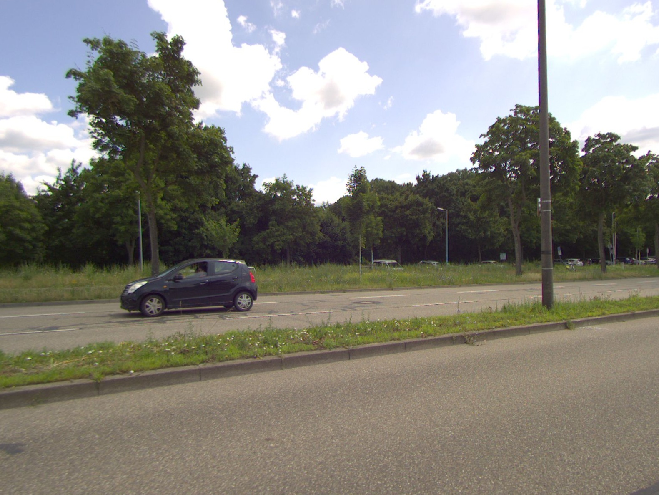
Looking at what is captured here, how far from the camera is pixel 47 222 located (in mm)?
35389

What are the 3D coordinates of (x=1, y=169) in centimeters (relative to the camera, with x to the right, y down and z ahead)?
(-2447, -558, 3068)

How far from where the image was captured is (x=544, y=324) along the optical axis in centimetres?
793

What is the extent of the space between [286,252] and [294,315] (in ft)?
106

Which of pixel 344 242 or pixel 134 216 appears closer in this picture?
pixel 134 216

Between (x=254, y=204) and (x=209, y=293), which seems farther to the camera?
(x=254, y=204)

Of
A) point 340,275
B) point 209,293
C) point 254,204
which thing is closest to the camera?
point 209,293

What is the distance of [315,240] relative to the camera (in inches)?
1728

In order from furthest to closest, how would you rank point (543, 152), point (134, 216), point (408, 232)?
1. point (408, 232)
2. point (134, 216)
3. point (543, 152)

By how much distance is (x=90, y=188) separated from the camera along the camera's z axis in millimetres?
32431

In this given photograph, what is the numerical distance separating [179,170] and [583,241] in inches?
2955

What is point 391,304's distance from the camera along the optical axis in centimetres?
1243

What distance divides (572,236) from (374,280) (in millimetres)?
57914

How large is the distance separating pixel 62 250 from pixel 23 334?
34336 millimetres

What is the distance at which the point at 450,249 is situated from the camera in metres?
62.9

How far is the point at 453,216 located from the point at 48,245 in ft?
153

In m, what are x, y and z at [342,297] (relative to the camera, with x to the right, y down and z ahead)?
(0.49, 1.76, 14.98)

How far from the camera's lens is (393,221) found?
5434 cm

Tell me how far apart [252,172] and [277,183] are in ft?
19.0

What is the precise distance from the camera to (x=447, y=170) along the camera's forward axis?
252 feet

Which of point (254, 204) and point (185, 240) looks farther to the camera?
point (254, 204)

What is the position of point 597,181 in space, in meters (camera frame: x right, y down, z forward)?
(23.39, -5.50, 35.74)

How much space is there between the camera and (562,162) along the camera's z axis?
28.2m
